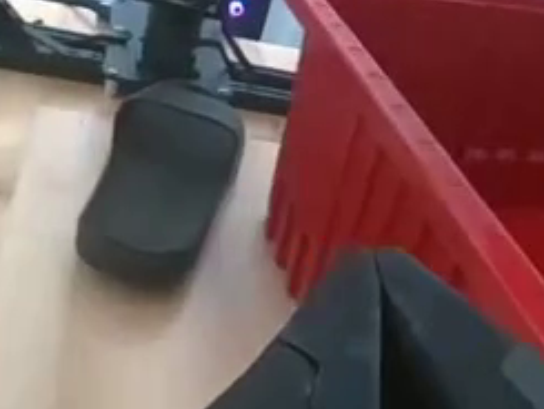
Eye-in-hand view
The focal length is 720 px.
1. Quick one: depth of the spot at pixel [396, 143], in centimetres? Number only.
32.5
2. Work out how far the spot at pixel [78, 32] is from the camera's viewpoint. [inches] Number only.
29.3
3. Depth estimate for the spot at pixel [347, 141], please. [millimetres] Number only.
411
